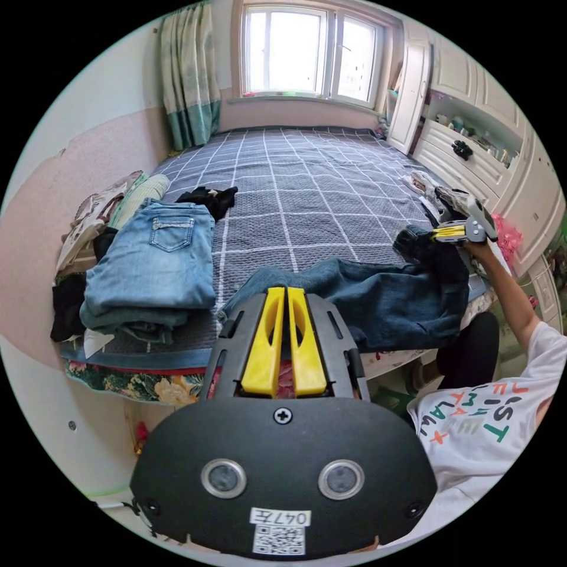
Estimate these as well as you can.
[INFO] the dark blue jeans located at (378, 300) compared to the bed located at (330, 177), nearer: the dark blue jeans
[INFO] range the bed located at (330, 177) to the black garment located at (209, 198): 0.68 m
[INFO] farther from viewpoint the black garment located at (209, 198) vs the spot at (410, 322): the black garment located at (209, 198)
